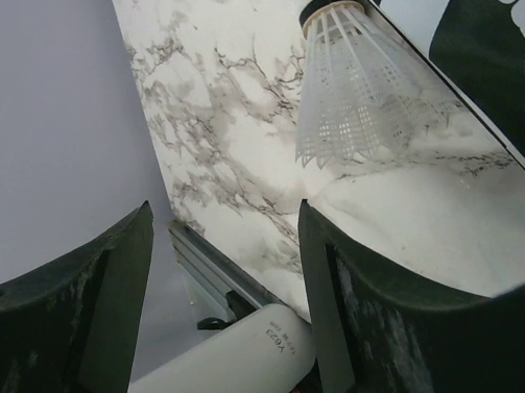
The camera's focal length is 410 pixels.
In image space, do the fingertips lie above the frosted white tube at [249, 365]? Yes.
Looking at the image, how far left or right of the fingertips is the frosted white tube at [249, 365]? Should be 1.2 centimeters right.
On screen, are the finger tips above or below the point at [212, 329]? In the 2D image, the finger tips are above the point at [212, 329].
